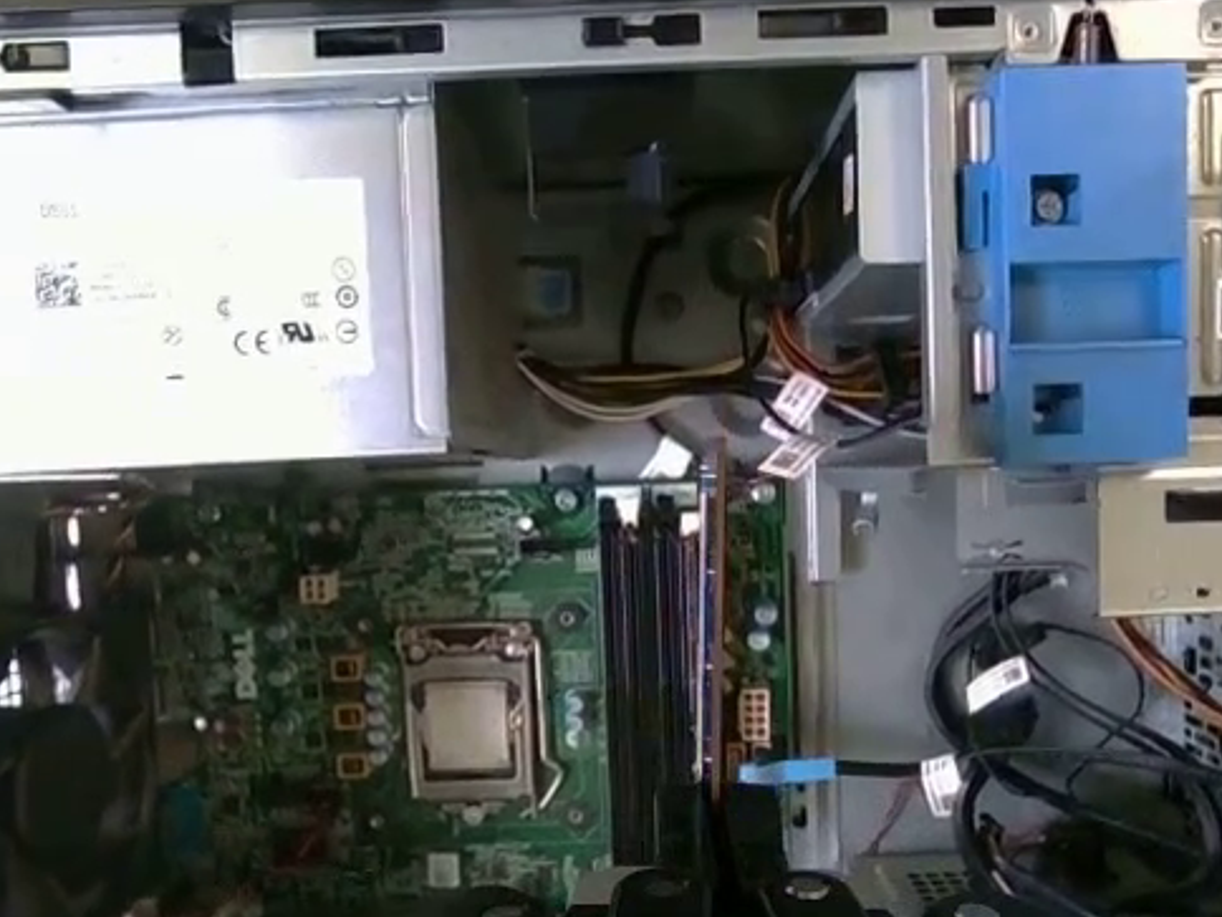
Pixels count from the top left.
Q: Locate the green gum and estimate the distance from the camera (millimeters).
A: Green gum not found
Q: Depth to the blue drive bracket, please. I need it in millimeters.
A: 207
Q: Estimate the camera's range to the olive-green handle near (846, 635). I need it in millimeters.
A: Olive-green handle not visible
